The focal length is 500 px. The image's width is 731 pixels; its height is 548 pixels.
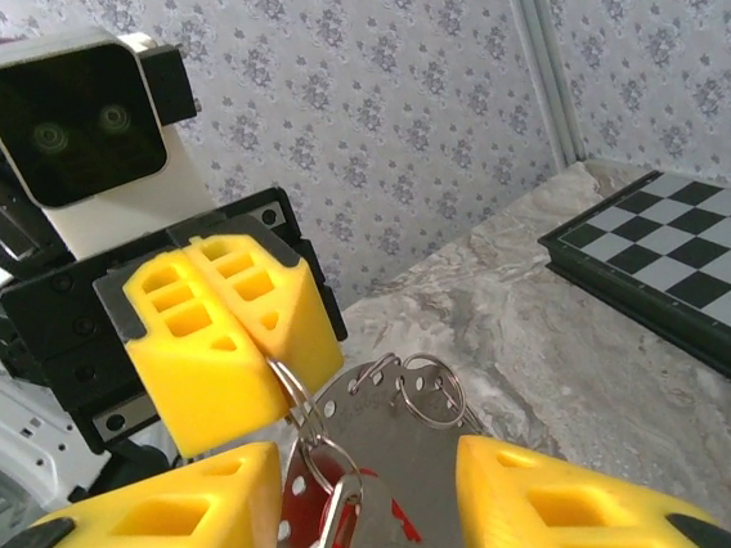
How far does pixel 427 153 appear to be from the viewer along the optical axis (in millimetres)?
801

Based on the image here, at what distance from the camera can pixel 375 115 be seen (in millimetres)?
750

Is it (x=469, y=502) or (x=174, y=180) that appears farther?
(x=174, y=180)

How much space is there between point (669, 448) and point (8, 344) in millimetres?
460

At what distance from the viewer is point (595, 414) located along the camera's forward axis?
0.442 metres

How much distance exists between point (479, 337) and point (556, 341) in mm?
90

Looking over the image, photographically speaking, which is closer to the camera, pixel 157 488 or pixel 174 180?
pixel 157 488

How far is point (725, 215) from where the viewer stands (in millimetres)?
513

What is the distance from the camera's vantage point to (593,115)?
798 mm

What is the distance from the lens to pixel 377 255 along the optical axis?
0.829 metres

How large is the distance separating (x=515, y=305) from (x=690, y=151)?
0.334m

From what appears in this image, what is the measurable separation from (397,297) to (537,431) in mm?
323

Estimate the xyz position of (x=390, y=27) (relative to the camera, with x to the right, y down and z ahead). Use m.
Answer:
(0.036, -0.354, 0.717)

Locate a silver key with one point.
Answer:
[339, 535]

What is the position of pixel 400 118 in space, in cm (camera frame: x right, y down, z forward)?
(5.4, -23.7, 76.7)

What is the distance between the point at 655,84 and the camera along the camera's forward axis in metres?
0.662

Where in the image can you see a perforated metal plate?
[400,453]

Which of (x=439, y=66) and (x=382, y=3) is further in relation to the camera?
(x=439, y=66)

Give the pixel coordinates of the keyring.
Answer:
(287,381)

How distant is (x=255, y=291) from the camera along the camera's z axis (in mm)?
136
